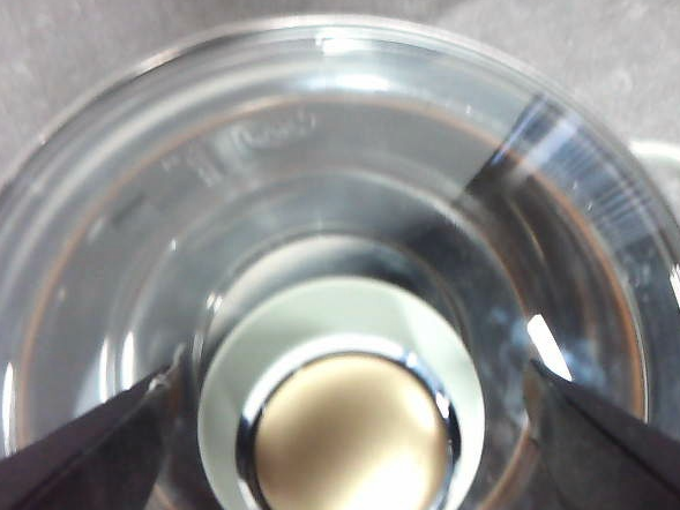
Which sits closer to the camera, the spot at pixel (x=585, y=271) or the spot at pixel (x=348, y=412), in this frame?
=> The spot at pixel (x=348, y=412)
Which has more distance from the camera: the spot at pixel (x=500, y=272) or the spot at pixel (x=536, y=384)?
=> The spot at pixel (x=500, y=272)
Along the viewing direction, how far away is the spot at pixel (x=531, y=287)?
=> ~0.236 meters
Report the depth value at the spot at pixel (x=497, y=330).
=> ~0.254 meters
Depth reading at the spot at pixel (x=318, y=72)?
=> ~0.179 meters
